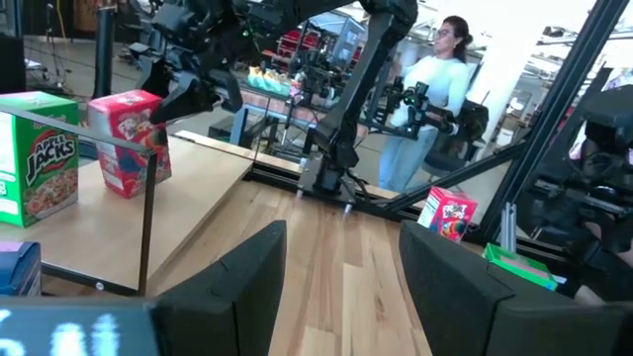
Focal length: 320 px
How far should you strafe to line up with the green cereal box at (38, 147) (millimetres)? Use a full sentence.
To be in line with the green cereal box at (38, 147), the fingertips should slide 282 millimetres left.
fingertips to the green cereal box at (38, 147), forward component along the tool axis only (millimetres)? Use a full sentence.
The forward distance from the fingertips along the gripper's pointing direction to the green cereal box at (38, 147) is 201 millimetres.
